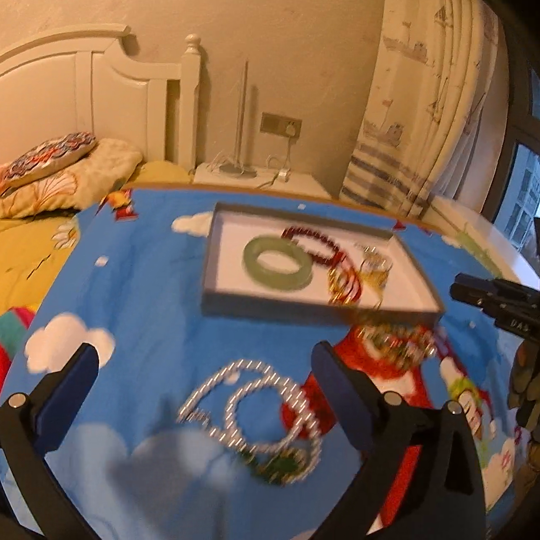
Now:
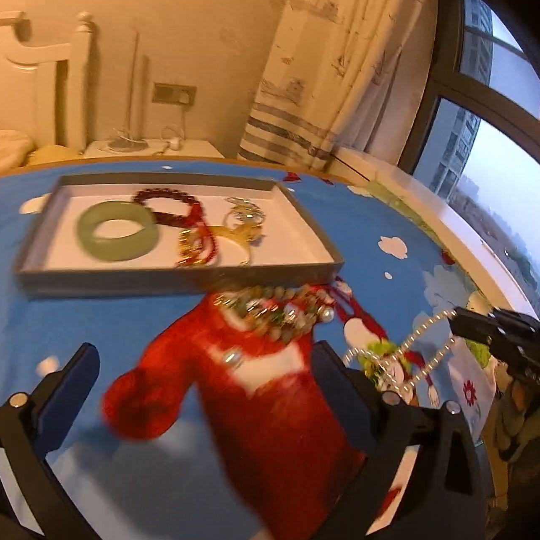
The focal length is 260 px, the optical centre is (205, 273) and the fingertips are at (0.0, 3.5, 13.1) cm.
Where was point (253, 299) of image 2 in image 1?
[385, 334]
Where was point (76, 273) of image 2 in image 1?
[253, 298]
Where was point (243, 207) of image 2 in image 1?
[374, 257]
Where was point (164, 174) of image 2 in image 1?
[304, 215]
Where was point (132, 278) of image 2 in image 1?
[294, 307]
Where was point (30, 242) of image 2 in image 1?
[207, 262]
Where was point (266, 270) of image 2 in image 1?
[391, 312]
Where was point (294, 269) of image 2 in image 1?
[411, 313]
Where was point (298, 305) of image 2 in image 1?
[415, 343]
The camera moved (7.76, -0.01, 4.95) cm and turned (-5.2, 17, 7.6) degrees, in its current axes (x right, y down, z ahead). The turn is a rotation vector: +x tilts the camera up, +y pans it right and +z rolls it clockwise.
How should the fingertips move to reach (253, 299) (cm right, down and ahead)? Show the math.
Match in image 1: (385, 334)
Lens distortion: too large to triangulate
Depth ≈ 21.3 cm
Right of the camera = (x − centre x) × depth ÷ focal length = (253 − 205) × 21.3 ÷ 260 = 3.9 cm
Down from the camera = (y − centre y) × depth ÷ focal length = (299 − 273) × 21.3 ÷ 260 = 2.1 cm
From the fingertips = (right, down, depth) − fingertips = (3.9, 2.1, 21.3) − (0.0, 3.5, 13.1) = (3.9, -1.4, 8.2) cm
If I closed now, would that point be between the fingertips? no
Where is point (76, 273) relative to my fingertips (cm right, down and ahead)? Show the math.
Match in image 1: (253, 298)
Lens distortion: too large to triangulate
Depth ≈ 16.8 cm
Right of the camera ≈ -9.1 cm
Down from the camera ≈ 0.0 cm
From the fingertips = (right, down, depth) − fingertips = (-9.1, 0.0, 16.8) − (0.0, 3.5, 13.1) = (-9.1, -3.5, 3.7) cm
If I closed now, would that point be between the fingertips? no
